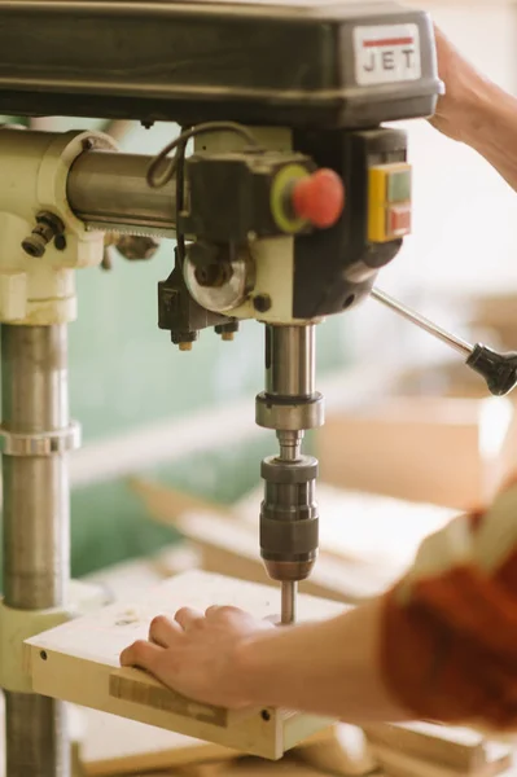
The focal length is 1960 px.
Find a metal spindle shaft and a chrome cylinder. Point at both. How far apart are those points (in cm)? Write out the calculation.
Metal spindle shaft: at (289, 601), depth ≈ 174.4 cm
Chrome cylinder: at (119, 192), depth ≈ 169.8 cm
Difference in the image plane ≈ 38.9 cm
Depth difference = 174.4 − 169.8 = 4.6 cm
Distance = √(difference in the image plane² + depth difference²) = √(38.9² + 4.6²) = 39.2 cm
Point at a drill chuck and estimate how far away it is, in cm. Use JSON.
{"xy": [289, 518], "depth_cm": 168.5}
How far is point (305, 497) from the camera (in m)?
1.698
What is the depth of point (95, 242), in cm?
178.6
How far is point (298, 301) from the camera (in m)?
1.597
